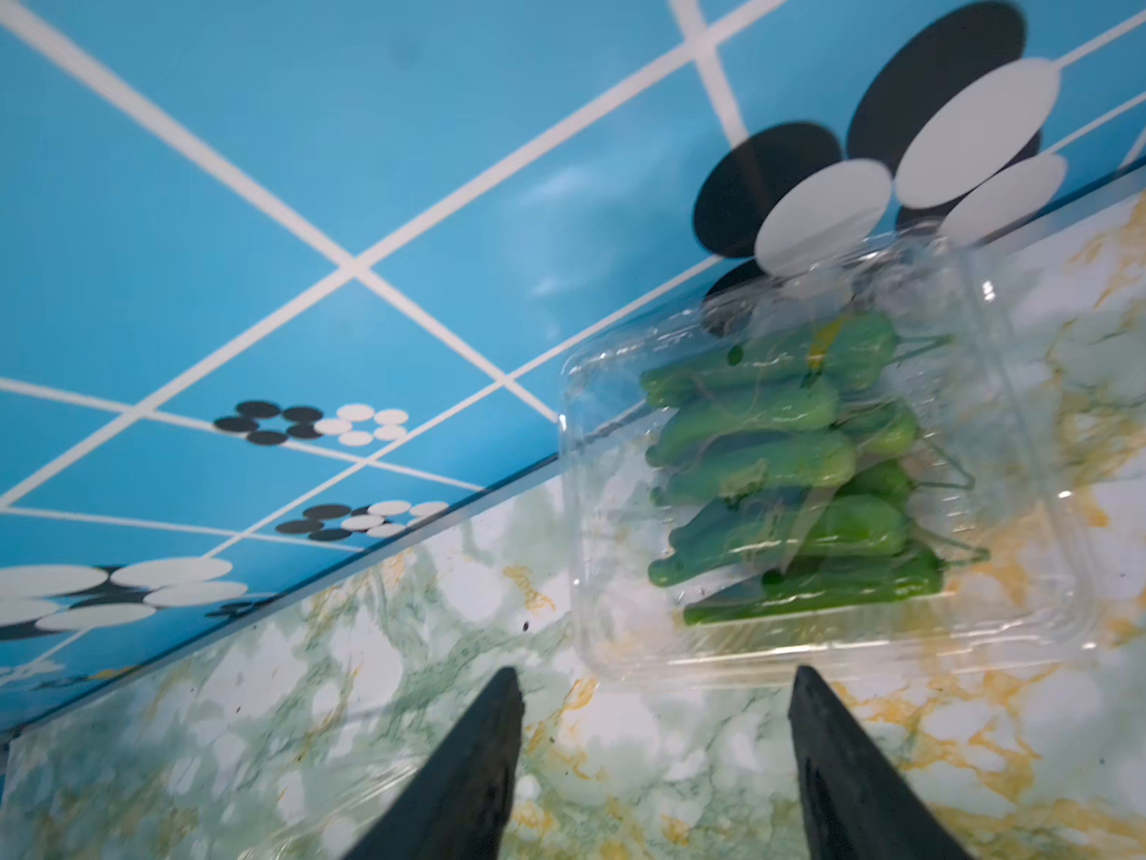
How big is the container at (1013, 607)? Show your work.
True size ≈ 21.9 cm
Opposite edges: (565, 489), (1046, 439)
Apparent size = √((1046 - 565)² + (489 - 439)²) = 484 px
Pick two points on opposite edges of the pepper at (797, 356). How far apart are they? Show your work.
True size ≈ 9.9 cm
Opposite edges: (648, 370), (896, 348)
Apparent size = √((896 - 648)² + (370 - 348)²) = 249 px
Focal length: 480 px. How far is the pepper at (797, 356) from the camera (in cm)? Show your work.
Depth = focal length × true size / apparent size = 480 × 9.9 / 249 = 19.1 cm
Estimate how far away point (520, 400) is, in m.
0.249
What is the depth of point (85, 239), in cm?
12.4
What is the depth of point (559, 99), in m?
0.127
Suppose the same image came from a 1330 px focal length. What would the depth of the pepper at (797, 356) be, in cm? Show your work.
Depth = focal length × true size / apparent size = 1330 × 9.9 / 249 = 52.9 cm
